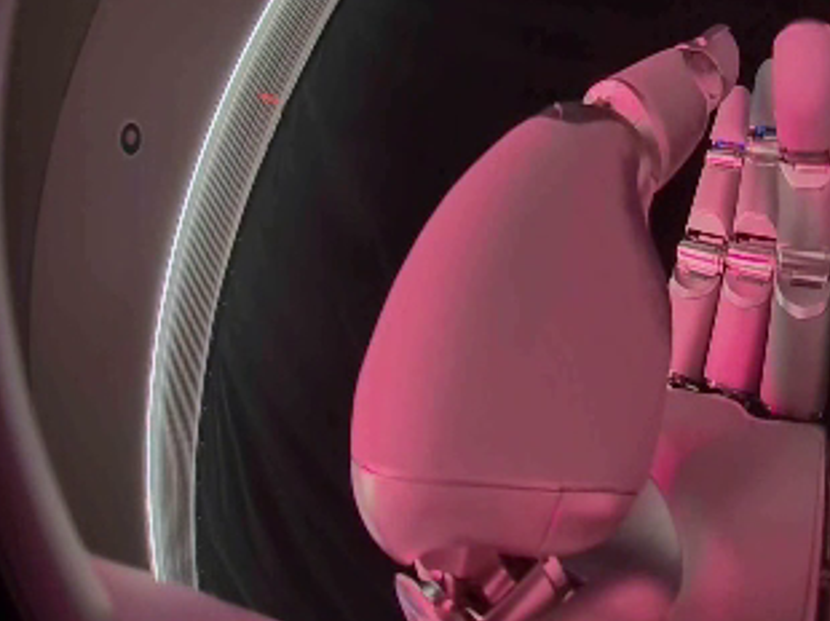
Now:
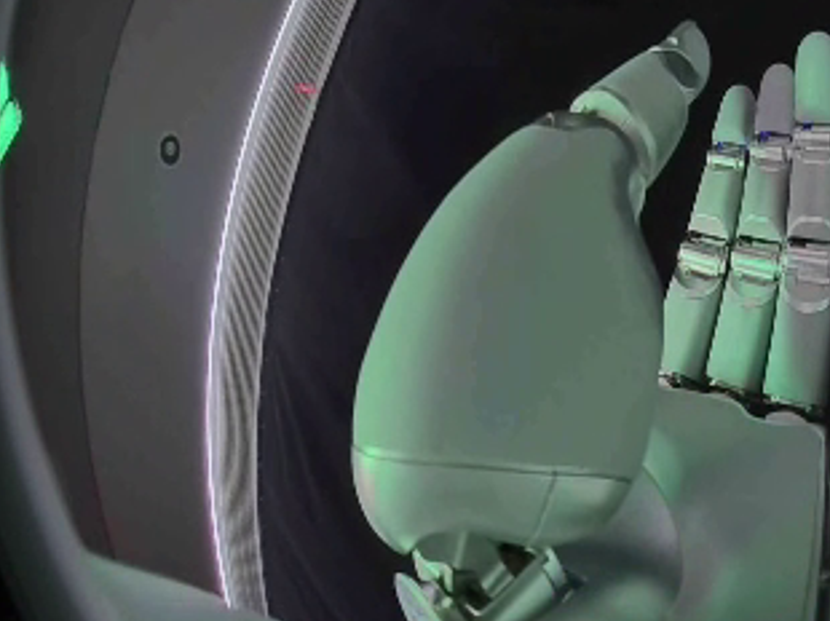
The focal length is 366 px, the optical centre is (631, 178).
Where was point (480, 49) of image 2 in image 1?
[447, 87]
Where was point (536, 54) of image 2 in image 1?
[502, 99]
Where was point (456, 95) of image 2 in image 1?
[420, 129]
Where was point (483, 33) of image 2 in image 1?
[451, 71]
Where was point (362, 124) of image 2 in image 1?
[324, 144]
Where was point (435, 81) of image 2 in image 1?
[400, 112]
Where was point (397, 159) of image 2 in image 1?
[356, 185]
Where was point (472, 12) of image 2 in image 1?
[442, 48]
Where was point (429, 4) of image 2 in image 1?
[401, 33]
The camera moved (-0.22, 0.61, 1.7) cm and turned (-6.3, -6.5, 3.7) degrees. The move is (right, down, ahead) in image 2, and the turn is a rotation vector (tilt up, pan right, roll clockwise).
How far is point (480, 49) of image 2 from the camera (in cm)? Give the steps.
In image 1: (447, 87)
Lens distortion: too large to triangulate
Depth ≈ 77.9 cm
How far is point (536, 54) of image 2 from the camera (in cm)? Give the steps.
In image 1: (502, 99)
Lens distortion: too large to triangulate
Depth ≈ 72.4 cm
